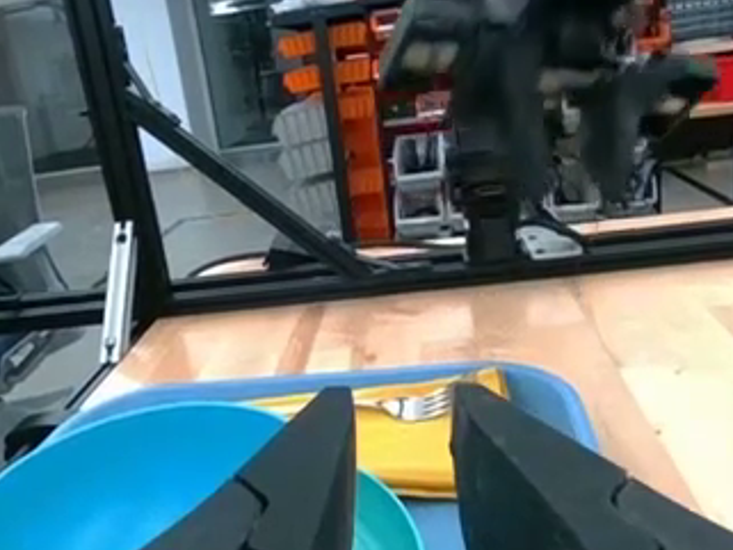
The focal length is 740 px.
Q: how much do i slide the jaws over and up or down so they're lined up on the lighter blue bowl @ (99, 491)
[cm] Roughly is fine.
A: Left by 13 cm and down by 17 cm
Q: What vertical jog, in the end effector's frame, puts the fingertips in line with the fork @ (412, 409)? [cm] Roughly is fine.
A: Down by 19 cm
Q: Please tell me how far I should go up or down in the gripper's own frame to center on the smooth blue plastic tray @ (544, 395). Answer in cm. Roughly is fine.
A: Down by 18 cm
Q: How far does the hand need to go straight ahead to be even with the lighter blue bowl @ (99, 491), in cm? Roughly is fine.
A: Around 22 cm
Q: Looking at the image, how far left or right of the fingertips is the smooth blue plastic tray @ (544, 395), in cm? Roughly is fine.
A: Right by 13 cm
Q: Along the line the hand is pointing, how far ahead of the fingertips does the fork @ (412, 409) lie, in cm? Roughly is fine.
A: Around 33 cm
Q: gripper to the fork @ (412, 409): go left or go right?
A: Right
